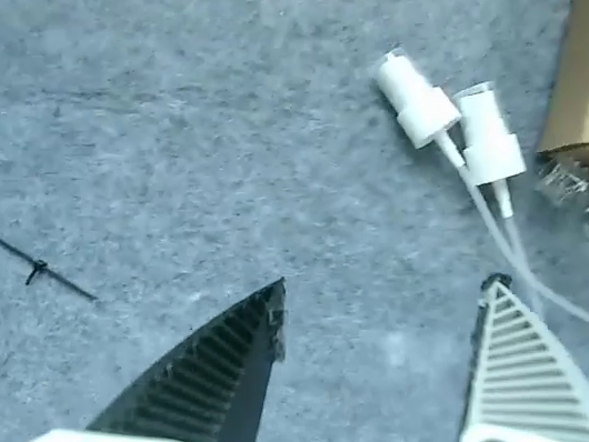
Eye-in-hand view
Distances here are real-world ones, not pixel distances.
Operator: What's the length of the vector from the spot at (x=289, y=146) to the spot at (x=390, y=12)? No need to be exact. Use a full sentence.
Robot: The actual distance between the spot at (x=289, y=146) and the spot at (x=390, y=12) is close to 8 cm.
Operator: What's the length of the vector from the spot at (x=100, y=317) to the spot at (x=438, y=189)? No need to be exact. Use a full sentence.
Robot: The actual distance between the spot at (x=100, y=317) and the spot at (x=438, y=189) is close to 18 cm.
Operator: What's the length of the vector from the spot at (x=297, y=77) to the spot at (x=379, y=37)? No need to be exact. Use a full sentence.
Robot: The actual distance between the spot at (x=297, y=77) and the spot at (x=379, y=37) is close to 4 cm.
Operator: what is distance of the spot at (x=100, y=317) to the camera
No need to be exact. Use a full sentence.
Robot: The camera is separated from the spot at (x=100, y=317) by 25 cm.
Operator: For my depth test, please say which of the spot at (x=585, y=415) and the spot at (x=297, y=77) is the farther object. Use a full sentence.
Robot: Ranking the spot at (x=585, y=415) and the spot at (x=297, y=77) by depth, the farther comes out as the spot at (x=297, y=77).
Operator: Along the viewing direction, how far away is the spot at (x=289, y=146)? No need to be exact. Tell me briefly.
Robot: The spot at (x=289, y=146) is at a depth of 24 cm.
Operator: The spot at (x=438, y=189) — depth? No need to be exact. Use a full sentence.
Robot: From the lens, the spot at (x=438, y=189) is about 23 cm away.
